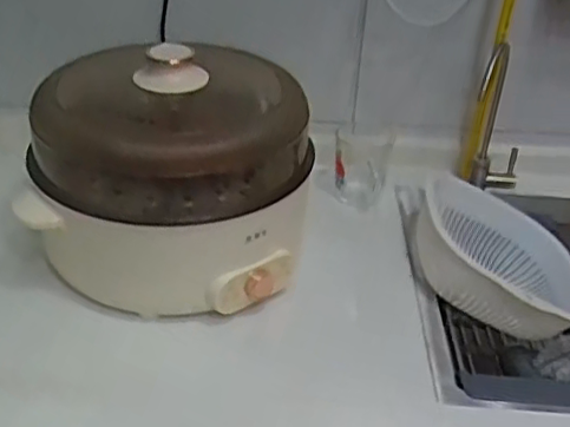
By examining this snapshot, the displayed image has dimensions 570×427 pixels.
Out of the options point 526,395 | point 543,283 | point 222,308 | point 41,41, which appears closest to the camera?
point 526,395

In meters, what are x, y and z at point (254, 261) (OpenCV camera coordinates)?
(-0.036, 0.057, 0.854)

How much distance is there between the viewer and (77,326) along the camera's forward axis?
858 millimetres

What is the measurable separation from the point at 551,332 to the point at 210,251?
44.2 centimetres

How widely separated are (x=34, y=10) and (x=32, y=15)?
0.48 inches

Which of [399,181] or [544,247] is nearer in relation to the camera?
[544,247]

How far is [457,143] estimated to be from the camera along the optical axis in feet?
3.842

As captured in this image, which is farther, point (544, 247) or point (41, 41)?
point (41, 41)

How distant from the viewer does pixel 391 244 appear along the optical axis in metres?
1.103

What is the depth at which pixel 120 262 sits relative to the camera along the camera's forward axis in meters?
0.833

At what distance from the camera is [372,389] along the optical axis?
792mm

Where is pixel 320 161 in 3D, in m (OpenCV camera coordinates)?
(0.058, -0.087, 1.196)

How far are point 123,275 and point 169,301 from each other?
0.064 meters

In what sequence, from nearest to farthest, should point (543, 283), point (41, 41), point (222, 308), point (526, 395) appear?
point (526, 395), point (222, 308), point (543, 283), point (41, 41)

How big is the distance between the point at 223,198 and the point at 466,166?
496 mm

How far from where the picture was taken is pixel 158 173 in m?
0.823

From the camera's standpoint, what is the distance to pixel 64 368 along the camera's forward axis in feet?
2.687

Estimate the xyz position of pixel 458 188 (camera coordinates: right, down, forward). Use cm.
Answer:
(26.3, -3.8, 110.7)

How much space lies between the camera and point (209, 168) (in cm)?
83.5

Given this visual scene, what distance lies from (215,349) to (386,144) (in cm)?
52.2

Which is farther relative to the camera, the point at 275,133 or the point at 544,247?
the point at 544,247

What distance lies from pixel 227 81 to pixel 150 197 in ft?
0.858

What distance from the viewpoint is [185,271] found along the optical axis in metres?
0.831
